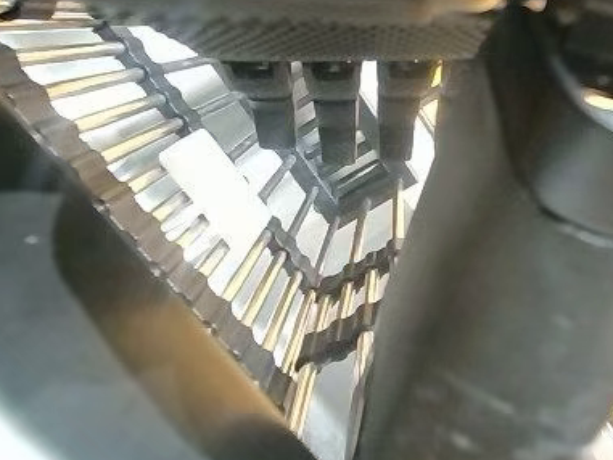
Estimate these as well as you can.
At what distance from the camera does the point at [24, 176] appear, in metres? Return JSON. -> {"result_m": 0.081}
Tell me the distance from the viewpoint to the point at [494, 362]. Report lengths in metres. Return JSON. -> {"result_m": 0.061}
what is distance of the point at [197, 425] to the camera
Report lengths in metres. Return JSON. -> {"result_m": 0.085}
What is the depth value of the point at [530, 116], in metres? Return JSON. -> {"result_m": 0.046}
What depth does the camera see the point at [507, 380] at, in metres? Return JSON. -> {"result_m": 0.061}
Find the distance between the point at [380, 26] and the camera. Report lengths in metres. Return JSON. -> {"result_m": 0.067}
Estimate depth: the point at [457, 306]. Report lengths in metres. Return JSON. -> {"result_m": 0.060}
